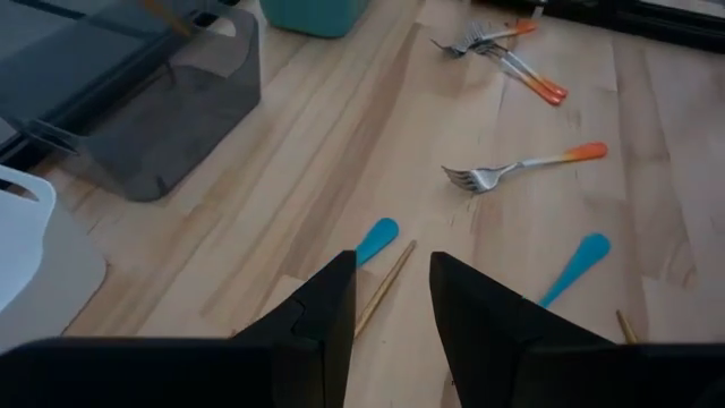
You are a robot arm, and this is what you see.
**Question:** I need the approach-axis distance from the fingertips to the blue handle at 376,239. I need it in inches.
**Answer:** 7.0 inches

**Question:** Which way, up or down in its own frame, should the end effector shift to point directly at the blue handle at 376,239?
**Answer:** down

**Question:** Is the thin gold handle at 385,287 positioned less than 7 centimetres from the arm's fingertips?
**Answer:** no

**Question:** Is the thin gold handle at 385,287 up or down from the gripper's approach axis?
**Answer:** down

